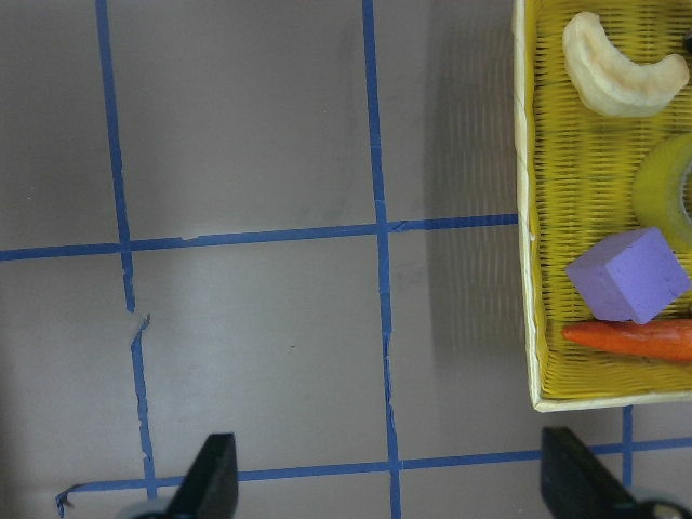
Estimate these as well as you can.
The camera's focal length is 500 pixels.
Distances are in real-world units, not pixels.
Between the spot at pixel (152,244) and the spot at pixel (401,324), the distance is 0.248 m.
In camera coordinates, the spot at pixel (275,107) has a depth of 0.463 m.
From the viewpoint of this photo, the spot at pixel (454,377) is 0.491 m away.
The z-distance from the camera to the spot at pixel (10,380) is 0.486 m.
